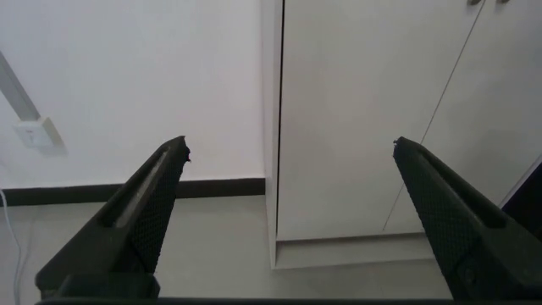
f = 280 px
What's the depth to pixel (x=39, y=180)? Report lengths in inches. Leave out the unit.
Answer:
28.1
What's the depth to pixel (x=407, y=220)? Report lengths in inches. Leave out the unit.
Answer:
22.9
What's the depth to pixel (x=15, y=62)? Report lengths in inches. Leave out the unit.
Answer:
21.3
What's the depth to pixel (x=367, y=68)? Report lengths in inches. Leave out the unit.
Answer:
13.5
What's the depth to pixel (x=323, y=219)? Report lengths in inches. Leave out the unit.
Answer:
21.1
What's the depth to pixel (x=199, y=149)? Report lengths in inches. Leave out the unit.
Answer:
27.7
